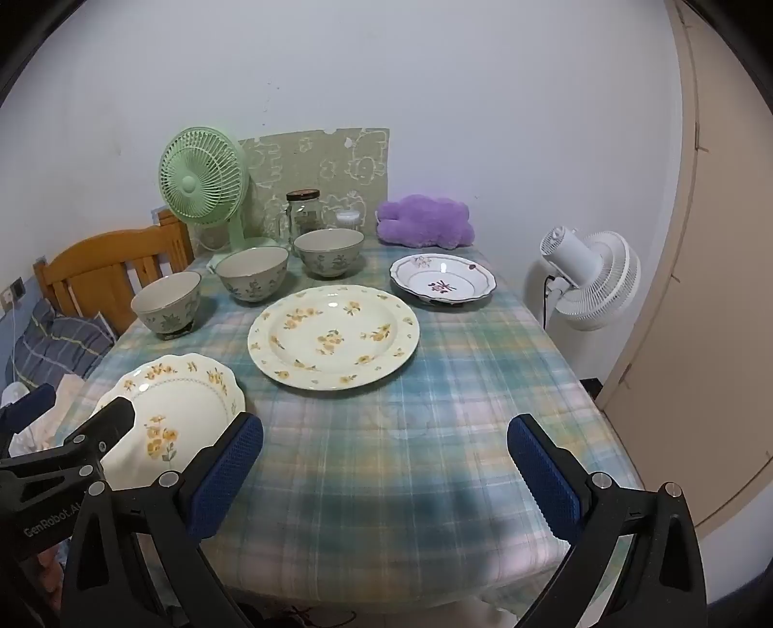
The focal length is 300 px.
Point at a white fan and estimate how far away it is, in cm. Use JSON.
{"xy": [594, 286], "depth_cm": 59.0}
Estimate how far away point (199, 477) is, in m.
0.063
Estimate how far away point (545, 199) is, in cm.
68.8
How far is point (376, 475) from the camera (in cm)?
23.1
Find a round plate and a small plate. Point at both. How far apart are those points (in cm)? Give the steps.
Round plate: pixel (328, 336), depth ≈ 37.7 cm
Small plate: pixel (428, 276), depth ≈ 52.2 cm
Offset across the image ≈ 18.3 cm
Depth offset = 52.2 - 37.7 = 14.5 cm
Distance = sqrt(offset across the image^2 + depth offset^2) = sqrt(18.3^2 + 14.5^2) = 23.3 cm
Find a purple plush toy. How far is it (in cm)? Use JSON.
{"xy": [417, 221], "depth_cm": 63.5}
